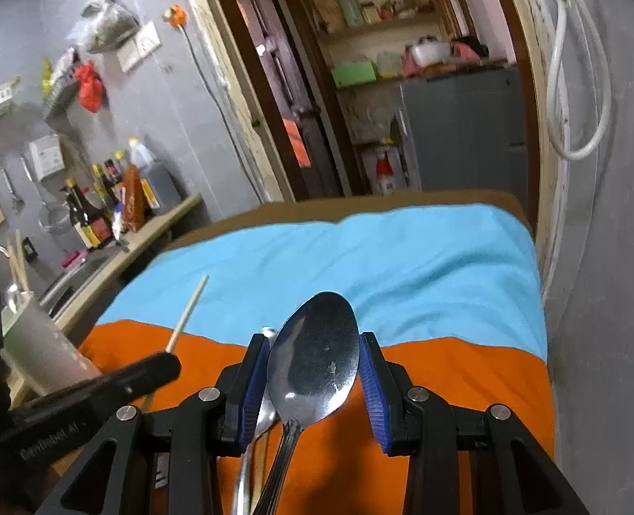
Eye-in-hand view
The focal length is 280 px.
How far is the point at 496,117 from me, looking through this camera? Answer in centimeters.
72.2 cm
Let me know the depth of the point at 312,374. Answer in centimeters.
10.4 cm
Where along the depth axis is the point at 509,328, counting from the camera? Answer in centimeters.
15.9 cm
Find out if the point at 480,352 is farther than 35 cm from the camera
No
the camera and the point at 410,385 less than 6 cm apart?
No
